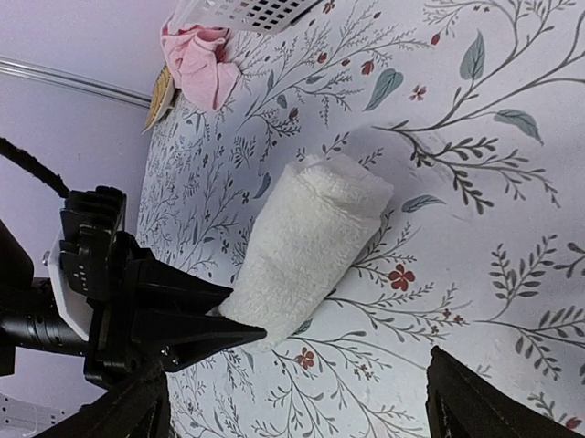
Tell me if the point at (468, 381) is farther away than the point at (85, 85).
no
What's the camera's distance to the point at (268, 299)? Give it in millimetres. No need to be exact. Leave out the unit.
157
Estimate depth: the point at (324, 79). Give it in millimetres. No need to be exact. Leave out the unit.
224
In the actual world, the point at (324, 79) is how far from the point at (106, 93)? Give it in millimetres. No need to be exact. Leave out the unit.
740
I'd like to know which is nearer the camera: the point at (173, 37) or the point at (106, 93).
point at (173, 37)
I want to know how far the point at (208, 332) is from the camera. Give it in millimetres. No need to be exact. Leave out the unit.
163
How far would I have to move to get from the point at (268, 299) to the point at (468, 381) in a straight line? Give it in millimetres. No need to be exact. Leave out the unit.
108
